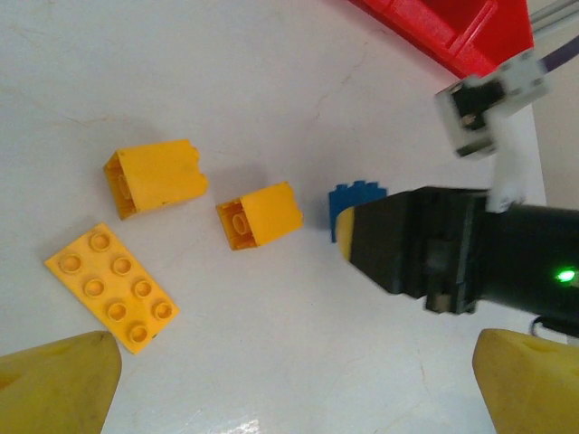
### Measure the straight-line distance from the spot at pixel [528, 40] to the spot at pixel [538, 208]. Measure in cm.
39.5

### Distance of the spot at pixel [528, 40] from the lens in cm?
45.1

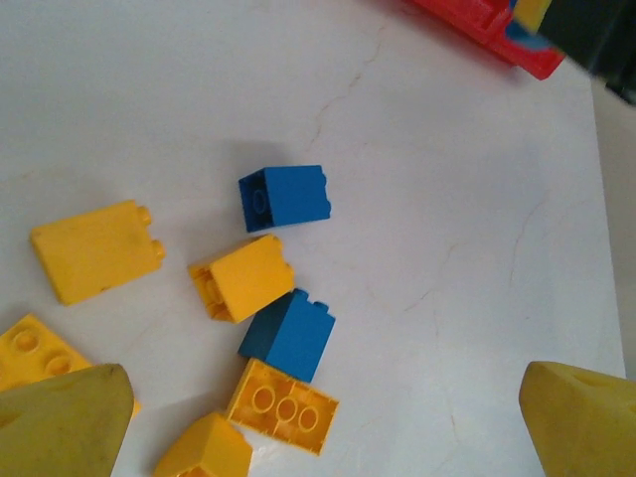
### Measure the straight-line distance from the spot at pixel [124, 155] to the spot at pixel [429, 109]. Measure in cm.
25.9

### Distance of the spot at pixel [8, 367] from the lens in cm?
15.0

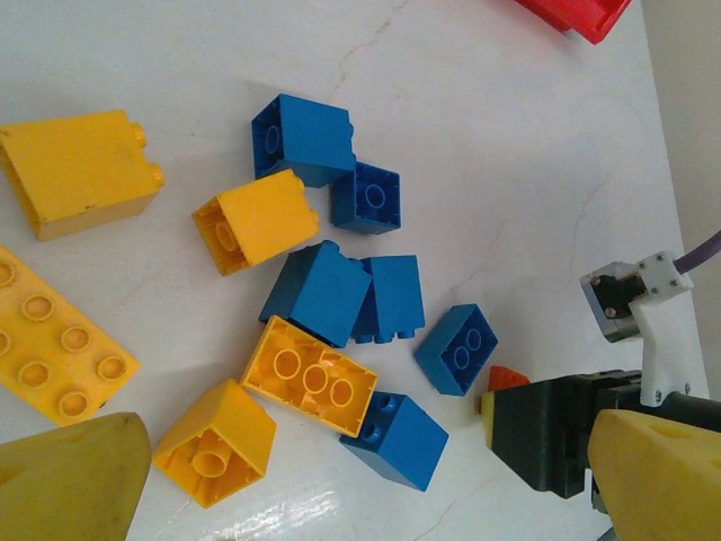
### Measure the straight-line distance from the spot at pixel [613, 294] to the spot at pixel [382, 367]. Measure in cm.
13.1

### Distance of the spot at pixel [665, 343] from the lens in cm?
22.4

